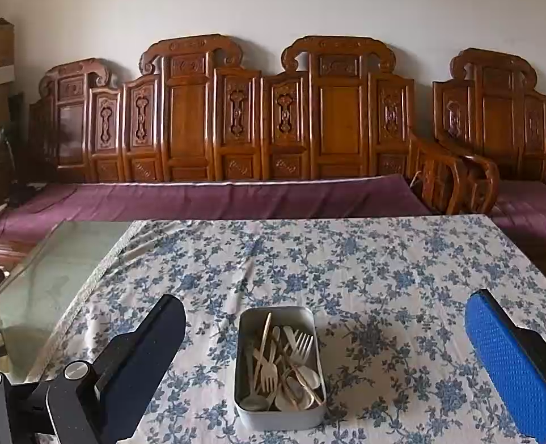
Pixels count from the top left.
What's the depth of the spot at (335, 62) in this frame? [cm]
Its depth is about 141.5 cm.
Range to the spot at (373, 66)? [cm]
It's about 140.1 cm away.
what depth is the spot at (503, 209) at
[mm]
That's 1102 mm.
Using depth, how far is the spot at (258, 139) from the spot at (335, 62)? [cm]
~48.8 cm
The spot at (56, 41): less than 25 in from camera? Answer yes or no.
no
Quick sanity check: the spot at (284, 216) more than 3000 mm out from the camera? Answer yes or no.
no
